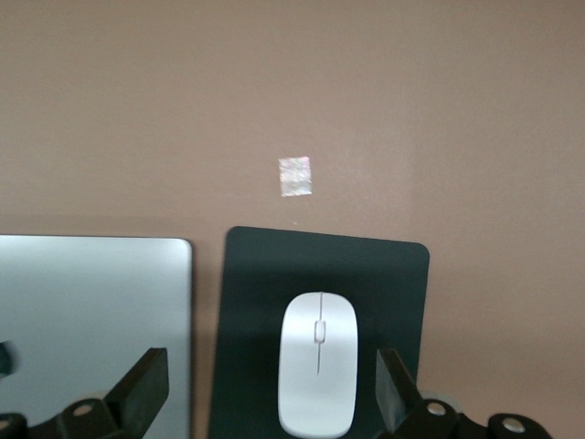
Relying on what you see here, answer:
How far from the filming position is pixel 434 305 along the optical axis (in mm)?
278

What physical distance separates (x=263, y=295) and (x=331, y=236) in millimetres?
72

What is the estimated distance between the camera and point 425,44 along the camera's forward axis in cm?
27.8

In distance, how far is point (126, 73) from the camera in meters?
0.29

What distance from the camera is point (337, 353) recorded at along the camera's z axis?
0.28m

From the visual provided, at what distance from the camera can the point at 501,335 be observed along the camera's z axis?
276 millimetres

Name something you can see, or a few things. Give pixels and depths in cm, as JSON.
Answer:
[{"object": "white mouse", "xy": [317, 365], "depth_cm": 27.8}, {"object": "closed silver laptop", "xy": [92, 320], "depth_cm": 27.7}]

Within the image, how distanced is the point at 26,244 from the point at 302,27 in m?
0.28

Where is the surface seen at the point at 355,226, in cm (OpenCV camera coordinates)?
(4.7, 0.2, 28.1)

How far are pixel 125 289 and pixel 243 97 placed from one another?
17.8cm

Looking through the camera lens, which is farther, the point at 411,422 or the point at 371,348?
the point at 371,348

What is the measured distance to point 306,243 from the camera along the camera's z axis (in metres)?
0.28

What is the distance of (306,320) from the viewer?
0.27m

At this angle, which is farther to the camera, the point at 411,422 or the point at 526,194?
the point at 526,194

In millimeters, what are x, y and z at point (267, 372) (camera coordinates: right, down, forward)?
(-22, 119, 282)

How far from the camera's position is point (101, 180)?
289 mm

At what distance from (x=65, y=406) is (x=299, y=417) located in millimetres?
186
